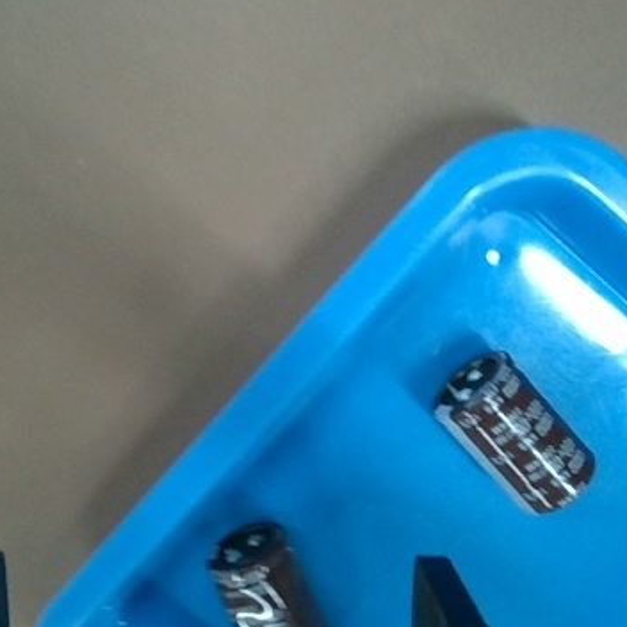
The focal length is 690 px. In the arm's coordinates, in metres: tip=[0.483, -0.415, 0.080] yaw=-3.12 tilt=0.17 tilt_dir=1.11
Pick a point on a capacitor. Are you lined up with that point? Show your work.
Capacitor: pixel (253, 565)
Going straight down, the gripper lands at: (235, 481)
Error right in the image ≈ 0.005 m
Error up in the image ≈ -0.031 m
Image right, in the arm's axes = (cos(yaw), sin(yaw)) = (cos(-3.12), sin(-3.12)) = (-1.000, -0.022)
Image up, in the arm's axes = (-sin(yaw), cos(yaw)) = (0.022, -1.000)
Move = error right * image right + error up * image up = 0.005 * (-1.000, -0.022) + (-0.031) * (0.022, -1.000) = (-0.006, 0.031) m
New position = tip + move = (0.483, -0.415) + (-0.006, 0.031) = (0.477, -0.384) m
Distance to move = sqrt((-0.006)^2 + 0.031^2) = 0.032 m
Lined up (within 0.02 m)? 0.032 >= 0.02, so no
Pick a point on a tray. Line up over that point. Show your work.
Tray: pixel (538, 252)
Going straight down, the gripper lands at: (235, 481)
Error right in the image ≈ 0.098 m
Error up in the image ≈ 0.070 m
Image right, in the arm's axes = (cos(yaw), sin(yaw)) = (cos(-3.12), sin(-3.12)) = (-1.000, -0.022)
Image up, in the arm's axes = (-sin(yaw), cos(yaw)) = (0.022, -1.000)
Move = error right * image right + error up * image up = 0.098 * (-1.000, -0.022) + 0.070 * (0.022, -1.000) = (-0.096, -0.072) m
New position = tip + move = (0.483, -0.415) + (-0.096, -0.072) = (0.387, -0.487) m
Distance to move = sqrt((-0.096)^2 + (-0.072)^2) = 0.120 m
Already lined up (within 0.02 m)? 0.120 >= 0.02, so no
